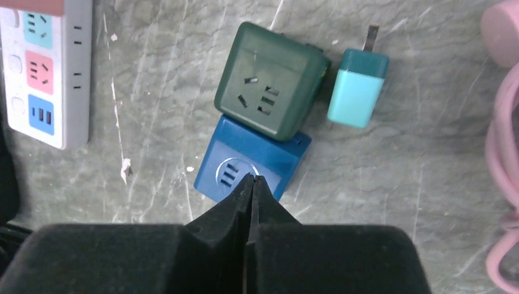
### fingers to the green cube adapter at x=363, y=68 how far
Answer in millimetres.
The gap is 89 mm.

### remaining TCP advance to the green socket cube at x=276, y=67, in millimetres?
50 mm more.

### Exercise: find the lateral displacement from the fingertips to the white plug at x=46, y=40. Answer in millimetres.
Maybe 190 mm left.

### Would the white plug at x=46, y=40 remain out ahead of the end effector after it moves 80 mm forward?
yes

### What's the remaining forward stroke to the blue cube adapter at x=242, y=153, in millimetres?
24 mm from the fingertips.

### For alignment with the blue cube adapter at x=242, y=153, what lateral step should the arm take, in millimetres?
Roughly 8 mm left for the blue cube adapter at x=242, y=153.

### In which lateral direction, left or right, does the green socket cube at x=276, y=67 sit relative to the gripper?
It's right for the green socket cube at x=276, y=67.

